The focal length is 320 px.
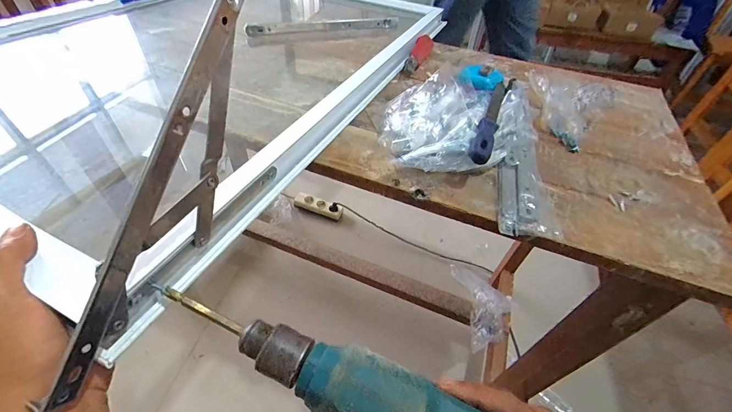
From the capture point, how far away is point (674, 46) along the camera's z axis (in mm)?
1848

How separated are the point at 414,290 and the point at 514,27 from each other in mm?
1001

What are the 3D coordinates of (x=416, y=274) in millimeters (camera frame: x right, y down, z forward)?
(181, 243, 1137)

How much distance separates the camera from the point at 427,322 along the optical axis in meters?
0.979

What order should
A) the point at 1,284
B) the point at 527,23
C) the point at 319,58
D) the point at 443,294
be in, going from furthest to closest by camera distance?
the point at 527,23 > the point at 443,294 > the point at 319,58 > the point at 1,284

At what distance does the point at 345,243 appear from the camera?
1192 millimetres

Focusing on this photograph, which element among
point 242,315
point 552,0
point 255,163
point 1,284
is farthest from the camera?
point 552,0

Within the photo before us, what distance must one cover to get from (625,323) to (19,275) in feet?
1.898

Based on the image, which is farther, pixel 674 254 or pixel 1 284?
pixel 674 254

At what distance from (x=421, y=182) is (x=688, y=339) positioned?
132.5 centimetres

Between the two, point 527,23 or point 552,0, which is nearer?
point 527,23

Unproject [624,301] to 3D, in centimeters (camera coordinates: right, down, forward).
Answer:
(29.4, 10.9, 36.3)

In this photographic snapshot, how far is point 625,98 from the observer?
56.7 centimetres

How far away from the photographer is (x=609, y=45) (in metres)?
2.067

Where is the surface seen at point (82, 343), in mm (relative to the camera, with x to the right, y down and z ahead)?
(-169, 82, 190)

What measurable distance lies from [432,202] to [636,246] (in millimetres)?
210

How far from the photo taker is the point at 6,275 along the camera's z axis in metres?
0.208

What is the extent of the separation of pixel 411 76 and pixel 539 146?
9.82 inches

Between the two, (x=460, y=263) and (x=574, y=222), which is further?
(x=460, y=263)

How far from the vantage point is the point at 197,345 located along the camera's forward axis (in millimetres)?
881

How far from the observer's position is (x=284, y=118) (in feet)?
1.439

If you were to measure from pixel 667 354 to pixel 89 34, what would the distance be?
5.882ft

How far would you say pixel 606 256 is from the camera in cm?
31.6
